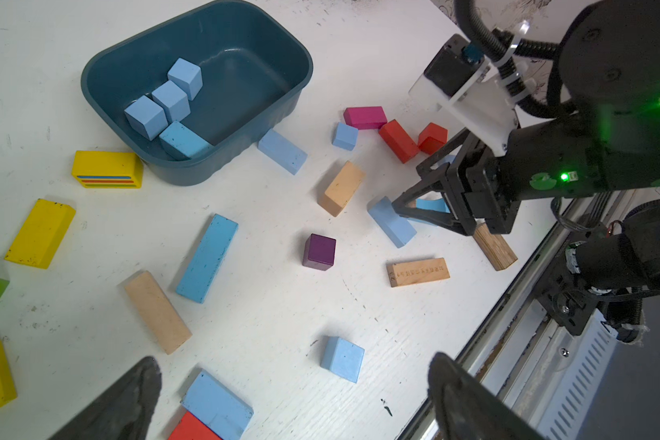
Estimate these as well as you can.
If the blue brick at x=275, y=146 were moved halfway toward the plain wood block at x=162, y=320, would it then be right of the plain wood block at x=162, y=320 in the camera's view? yes
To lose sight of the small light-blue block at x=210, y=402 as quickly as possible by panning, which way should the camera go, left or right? right
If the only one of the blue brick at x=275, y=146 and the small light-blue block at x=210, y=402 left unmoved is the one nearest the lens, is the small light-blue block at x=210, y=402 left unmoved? yes
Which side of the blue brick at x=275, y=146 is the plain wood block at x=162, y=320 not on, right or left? right
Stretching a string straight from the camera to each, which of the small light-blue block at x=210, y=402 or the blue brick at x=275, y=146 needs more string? the blue brick
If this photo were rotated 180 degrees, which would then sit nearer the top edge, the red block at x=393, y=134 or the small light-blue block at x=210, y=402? the small light-blue block
